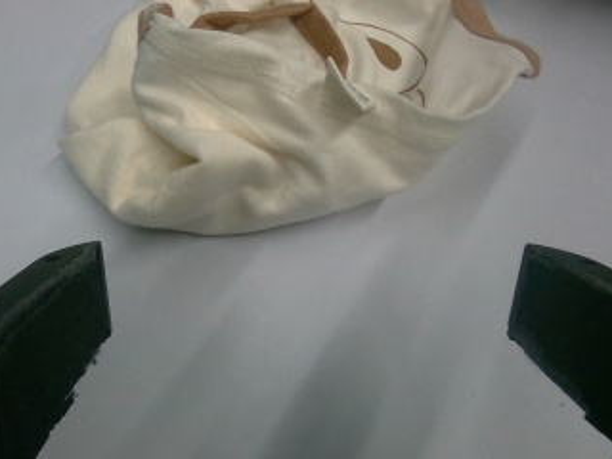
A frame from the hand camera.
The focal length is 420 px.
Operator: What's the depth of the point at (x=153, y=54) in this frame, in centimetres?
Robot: 13.0 cm
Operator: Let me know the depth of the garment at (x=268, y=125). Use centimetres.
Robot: 14.0 cm
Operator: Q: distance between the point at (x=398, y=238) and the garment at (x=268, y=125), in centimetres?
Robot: 6.8 cm
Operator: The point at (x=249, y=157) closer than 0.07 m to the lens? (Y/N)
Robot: N
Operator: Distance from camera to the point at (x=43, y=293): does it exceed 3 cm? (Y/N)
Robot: Y
